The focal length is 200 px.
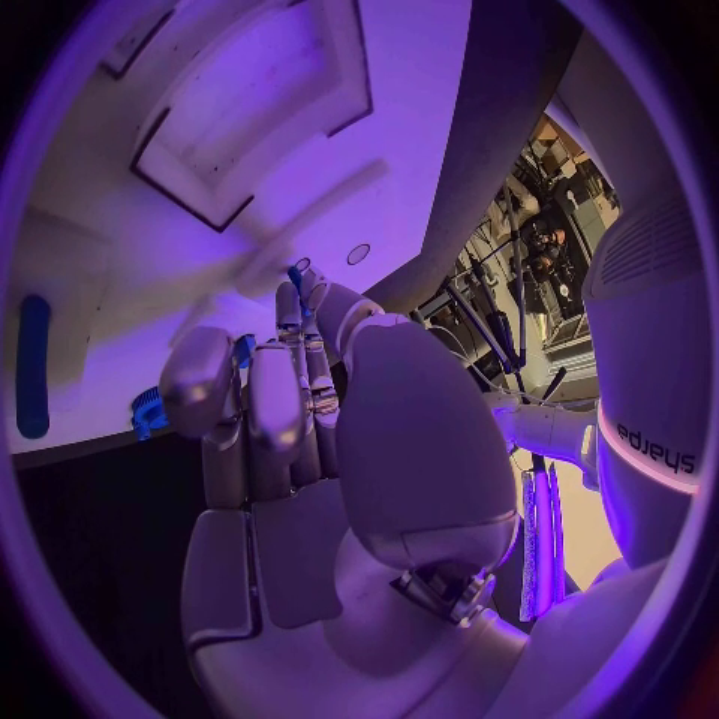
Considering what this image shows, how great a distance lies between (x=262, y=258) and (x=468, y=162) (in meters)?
0.177

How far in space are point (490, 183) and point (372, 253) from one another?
165mm

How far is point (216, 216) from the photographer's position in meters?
0.054

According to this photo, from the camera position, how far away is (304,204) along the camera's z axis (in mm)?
95

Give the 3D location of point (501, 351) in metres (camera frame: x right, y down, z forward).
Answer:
(0.503, -0.020, 0.583)

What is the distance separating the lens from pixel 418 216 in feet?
0.548

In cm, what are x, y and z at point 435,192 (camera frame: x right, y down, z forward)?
(7.1, -11.7, 14.6)

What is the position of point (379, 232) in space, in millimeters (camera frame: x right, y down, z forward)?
(21, -84, 155)

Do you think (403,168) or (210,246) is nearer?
(210,246)

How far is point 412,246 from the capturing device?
0.718 feet

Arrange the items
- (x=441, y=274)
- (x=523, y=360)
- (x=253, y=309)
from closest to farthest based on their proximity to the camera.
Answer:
(x=253, y=309) → (x=441, y=274) → (x=523, y=360)

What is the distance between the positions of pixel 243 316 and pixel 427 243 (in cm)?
22.8

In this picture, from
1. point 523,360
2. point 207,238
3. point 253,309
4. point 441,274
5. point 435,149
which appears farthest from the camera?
point 523,360

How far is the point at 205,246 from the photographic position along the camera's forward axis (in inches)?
3.12

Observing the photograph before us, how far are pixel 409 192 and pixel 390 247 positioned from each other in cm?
6.3

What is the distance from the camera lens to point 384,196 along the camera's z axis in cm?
12.0

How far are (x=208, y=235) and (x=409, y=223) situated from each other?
165mm

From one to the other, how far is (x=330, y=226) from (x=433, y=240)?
7.25 inches

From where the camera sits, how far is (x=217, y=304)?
0.117m

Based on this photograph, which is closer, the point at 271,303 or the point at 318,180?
the point at 318,180

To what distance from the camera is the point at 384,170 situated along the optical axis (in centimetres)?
9.9

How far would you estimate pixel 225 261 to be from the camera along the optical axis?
0.095 metres

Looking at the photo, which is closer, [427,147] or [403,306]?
[427,147]
